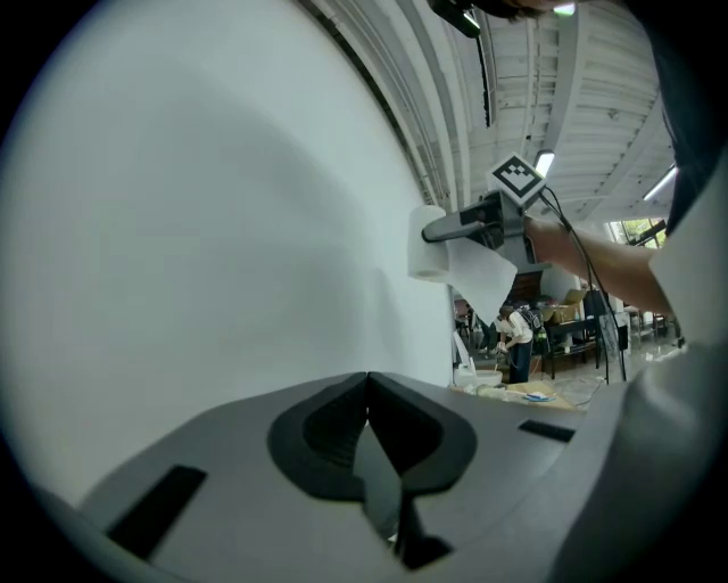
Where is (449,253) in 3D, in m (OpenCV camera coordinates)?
(0.127, -0.056, 0.242)

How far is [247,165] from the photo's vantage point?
0.11m

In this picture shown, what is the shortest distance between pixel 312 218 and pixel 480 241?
0.23m

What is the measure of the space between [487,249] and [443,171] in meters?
1.64

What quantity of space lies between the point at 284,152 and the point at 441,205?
2.18 metres

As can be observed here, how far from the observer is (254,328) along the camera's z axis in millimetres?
107

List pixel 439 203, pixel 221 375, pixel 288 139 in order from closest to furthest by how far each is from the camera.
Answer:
pixel 221 375 < pixel 288 139 < pixel 439 203

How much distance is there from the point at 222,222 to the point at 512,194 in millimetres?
292

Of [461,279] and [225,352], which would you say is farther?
[461,279]

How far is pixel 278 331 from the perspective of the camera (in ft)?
0.40

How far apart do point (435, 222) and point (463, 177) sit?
1687 millimetres

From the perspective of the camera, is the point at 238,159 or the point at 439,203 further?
the point at 439,203

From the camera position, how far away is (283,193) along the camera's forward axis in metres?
0.14

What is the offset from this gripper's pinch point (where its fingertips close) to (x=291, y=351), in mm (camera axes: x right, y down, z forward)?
(-69, -3, 21)

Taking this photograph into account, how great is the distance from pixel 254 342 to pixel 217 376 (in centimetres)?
3.3

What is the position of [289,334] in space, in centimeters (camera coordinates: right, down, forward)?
(-6.2, 3.6, 13.2)

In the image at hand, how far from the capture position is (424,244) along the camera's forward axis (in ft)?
0.77

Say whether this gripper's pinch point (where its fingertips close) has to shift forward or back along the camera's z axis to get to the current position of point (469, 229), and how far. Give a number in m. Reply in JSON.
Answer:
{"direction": "forward", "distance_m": 0.083}

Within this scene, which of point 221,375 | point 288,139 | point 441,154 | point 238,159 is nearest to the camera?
point 221,375

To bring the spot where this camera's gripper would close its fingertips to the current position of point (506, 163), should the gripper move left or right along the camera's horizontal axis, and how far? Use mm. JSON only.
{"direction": "right", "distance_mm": 176}

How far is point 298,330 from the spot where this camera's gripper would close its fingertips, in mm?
75

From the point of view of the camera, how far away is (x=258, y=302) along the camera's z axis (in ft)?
0.37

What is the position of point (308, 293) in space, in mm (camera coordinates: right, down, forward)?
(-54, 3, 158)

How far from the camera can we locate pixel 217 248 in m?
0.09

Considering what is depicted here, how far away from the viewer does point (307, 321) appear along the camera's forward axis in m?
0.15

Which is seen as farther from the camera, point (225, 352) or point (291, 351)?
point (291, 351)

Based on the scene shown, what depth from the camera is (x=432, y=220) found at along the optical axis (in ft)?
0.77
